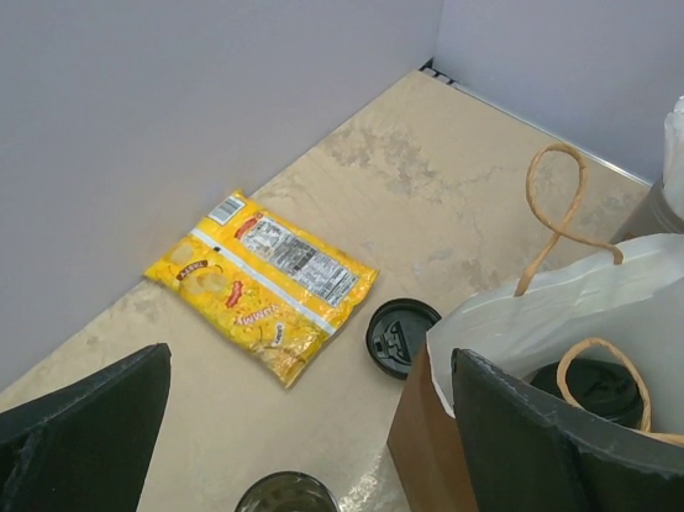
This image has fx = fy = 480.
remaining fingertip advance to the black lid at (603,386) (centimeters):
11.1
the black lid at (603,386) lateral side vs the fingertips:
right
